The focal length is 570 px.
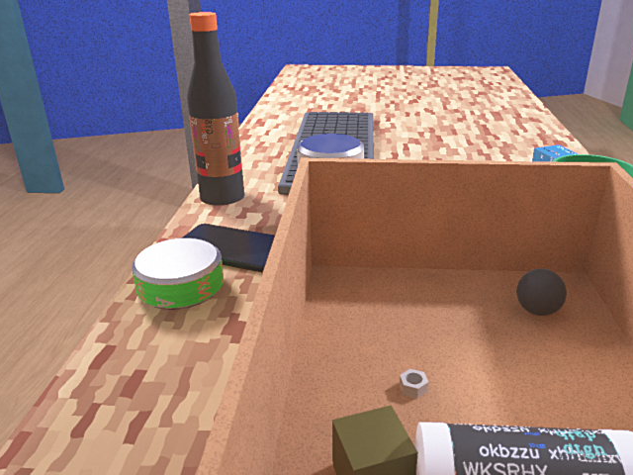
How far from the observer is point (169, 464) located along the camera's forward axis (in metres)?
0.384

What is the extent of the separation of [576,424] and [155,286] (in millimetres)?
367

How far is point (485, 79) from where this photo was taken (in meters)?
1.359

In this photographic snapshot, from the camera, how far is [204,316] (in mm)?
532

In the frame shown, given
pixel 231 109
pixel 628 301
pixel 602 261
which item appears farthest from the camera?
pixel 231 109

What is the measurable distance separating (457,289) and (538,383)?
0.454 ft

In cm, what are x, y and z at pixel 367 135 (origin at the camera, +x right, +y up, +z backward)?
(8.5, 17.0, -94.4)

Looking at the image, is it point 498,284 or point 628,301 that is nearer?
point 628,301

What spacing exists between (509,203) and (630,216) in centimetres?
10.8

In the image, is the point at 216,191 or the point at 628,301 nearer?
the point at 628,301

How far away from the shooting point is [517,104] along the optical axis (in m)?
1.160

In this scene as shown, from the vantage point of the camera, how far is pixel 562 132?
3.263ft

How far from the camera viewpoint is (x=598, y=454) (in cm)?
29.4

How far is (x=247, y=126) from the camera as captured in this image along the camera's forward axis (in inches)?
41.56

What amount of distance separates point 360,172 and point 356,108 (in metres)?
0.637

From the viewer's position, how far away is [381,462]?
327 mm

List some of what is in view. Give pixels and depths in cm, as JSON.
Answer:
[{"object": "ball", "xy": [541, 292], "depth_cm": 49.1}, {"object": "nut", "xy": [413, 388], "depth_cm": 42.3}, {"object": "cube", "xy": [373, 444], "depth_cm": 33.9}, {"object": "bottle", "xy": [214, 118], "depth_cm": 69.5}]

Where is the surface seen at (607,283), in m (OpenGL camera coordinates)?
(0.272, -0.043, -0.522)
